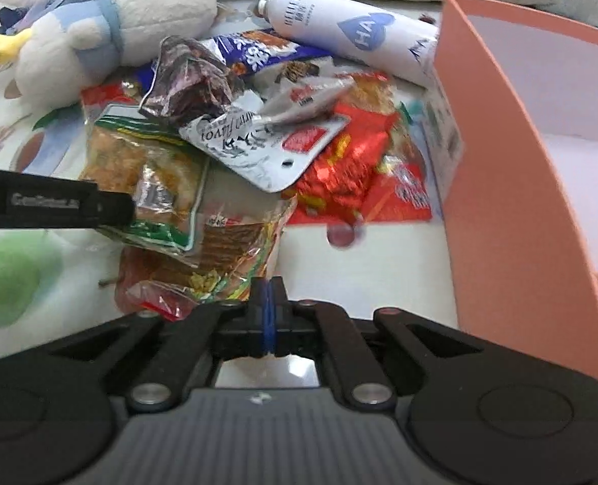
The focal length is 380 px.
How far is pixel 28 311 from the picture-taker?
20.3cm

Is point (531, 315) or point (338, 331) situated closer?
point (338, 331)

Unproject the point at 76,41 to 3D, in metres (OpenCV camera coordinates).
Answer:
(-0.188, -0.167, 0.245)

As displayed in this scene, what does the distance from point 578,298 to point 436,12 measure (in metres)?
0.44

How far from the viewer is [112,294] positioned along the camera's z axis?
215mm

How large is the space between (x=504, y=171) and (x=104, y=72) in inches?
13.44

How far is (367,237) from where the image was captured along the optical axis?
9.36 inches

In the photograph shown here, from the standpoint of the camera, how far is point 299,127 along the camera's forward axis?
25.5 centimetres

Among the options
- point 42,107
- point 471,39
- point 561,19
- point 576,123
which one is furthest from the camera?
point 42,107

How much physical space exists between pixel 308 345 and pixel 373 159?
179 millimetres

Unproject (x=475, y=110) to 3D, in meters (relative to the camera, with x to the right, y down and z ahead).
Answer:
(0.097, -0.068, 0.178)

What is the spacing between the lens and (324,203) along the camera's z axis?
0.24m

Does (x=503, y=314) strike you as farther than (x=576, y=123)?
No

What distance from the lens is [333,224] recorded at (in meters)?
0.24

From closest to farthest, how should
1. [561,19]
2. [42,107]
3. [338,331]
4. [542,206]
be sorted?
1. [338,331]
2. [542,206]
3. [561,19]
4. [42,107]

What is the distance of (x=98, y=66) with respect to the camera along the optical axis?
0.28 meters

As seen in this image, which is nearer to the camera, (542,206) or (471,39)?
(542,206)

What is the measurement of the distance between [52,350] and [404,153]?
261 millimetres

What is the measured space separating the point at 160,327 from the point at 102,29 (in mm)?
299

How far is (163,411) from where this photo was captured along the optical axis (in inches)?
2.17

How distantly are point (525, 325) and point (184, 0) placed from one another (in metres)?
0.35

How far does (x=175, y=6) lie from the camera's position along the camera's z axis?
278 mm

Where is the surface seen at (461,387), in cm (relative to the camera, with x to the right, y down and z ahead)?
(2.9, 2.7, 6.0)
